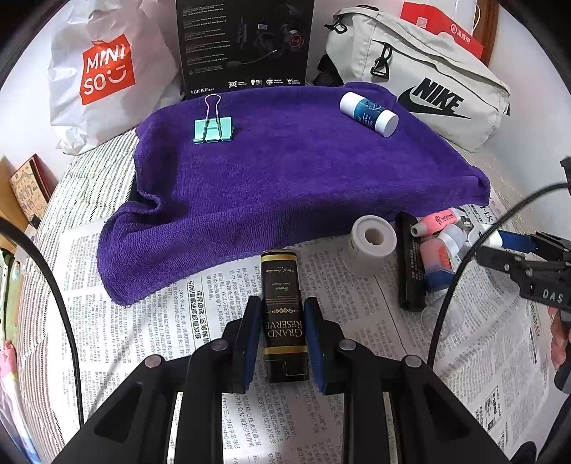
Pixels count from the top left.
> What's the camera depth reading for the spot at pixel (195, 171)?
~18.0 centimeters
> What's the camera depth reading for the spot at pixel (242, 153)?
~19.4 centimeters
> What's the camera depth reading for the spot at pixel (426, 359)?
~10.6 centimeters
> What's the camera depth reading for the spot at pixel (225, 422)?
~8.7 centimeters
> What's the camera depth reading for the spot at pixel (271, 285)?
~12.4 centimeters
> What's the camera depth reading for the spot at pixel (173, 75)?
~23.8 centimeters
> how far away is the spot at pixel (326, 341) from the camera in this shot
~8.2 centimeters
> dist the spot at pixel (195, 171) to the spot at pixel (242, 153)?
~4.8 centimeters
